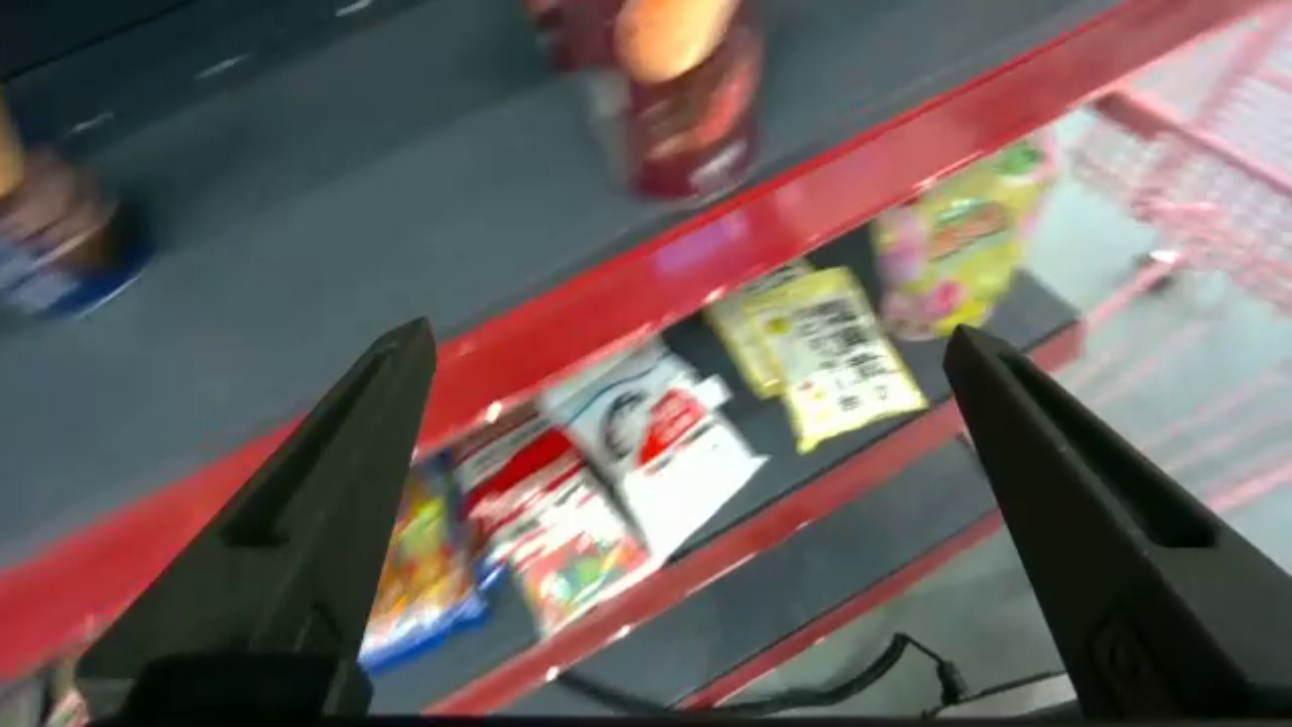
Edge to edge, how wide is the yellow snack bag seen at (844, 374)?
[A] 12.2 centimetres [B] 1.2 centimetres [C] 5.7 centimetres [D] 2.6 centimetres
[A] 12.2 centimetres
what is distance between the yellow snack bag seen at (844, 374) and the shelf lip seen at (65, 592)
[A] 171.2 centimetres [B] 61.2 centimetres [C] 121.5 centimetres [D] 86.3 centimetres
[B] 61.2 centimetres
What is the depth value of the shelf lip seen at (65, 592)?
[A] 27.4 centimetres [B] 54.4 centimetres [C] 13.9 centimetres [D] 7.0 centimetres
[A] 27.4 centimetres
